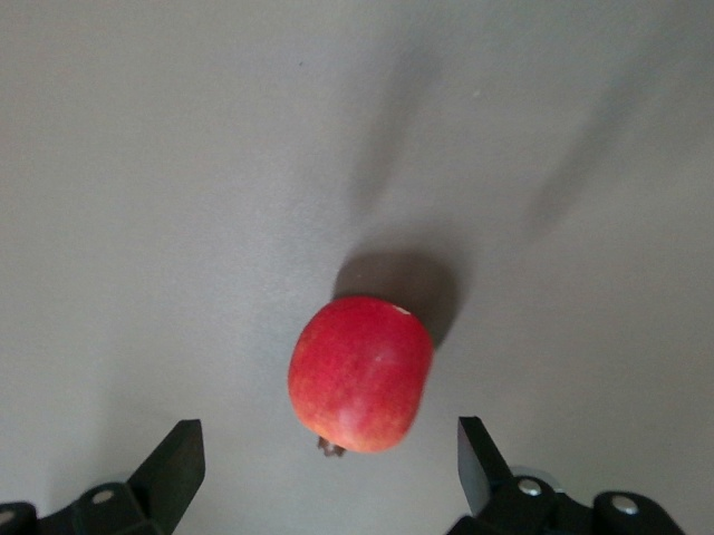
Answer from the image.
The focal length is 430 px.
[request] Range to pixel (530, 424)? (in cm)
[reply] 26.7
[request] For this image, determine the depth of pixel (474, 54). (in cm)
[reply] 18.2
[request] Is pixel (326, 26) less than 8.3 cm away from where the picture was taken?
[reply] No.
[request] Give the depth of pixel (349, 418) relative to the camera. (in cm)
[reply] 18.7
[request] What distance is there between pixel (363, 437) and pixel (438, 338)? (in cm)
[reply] 8.1
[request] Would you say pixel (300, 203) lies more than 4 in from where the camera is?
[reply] Yes.
